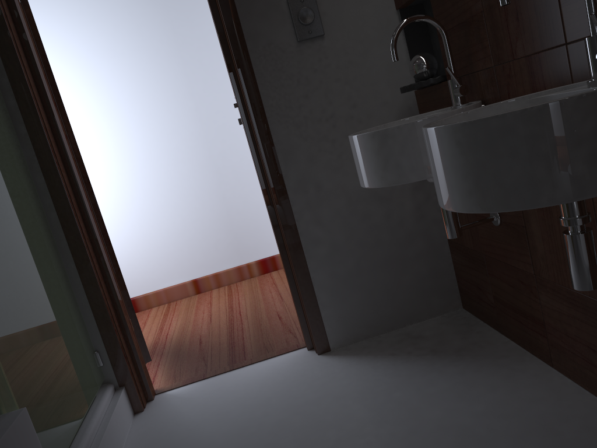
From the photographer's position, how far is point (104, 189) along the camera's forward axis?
3.49 metres

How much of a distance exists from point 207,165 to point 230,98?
487mm

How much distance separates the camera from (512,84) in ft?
4.62

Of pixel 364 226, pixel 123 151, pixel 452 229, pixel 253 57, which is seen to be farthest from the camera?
pixel 123 151

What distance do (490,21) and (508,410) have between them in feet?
3.61

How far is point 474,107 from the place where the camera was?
1475mm

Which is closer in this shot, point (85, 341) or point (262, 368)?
point (85, 341)

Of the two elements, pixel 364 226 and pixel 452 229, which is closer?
pixel 452 229

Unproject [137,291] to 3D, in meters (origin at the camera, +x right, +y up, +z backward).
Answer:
(-1.12, -0.48, -3.62)

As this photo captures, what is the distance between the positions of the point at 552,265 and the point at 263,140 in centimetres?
112

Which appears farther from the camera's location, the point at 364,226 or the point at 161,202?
the point at 161,202

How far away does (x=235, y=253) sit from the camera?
145 inches

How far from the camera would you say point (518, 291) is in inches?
67.6

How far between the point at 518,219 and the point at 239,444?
1.14 meters

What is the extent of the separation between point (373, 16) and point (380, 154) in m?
0.81

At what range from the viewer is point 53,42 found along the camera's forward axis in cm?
332

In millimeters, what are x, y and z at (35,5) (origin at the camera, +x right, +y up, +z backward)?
(-1663, 1383, -3274)

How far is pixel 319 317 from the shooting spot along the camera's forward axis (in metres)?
2.16

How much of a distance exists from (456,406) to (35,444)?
1.17 metres

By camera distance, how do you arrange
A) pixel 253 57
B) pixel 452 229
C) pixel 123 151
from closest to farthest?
pixel 452 229 < pixel 253 57 < pixel 123 151

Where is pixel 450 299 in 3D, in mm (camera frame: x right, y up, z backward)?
(660, -327, -2237)

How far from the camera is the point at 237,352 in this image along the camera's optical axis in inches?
96.0

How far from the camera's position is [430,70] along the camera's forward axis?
6.14ft
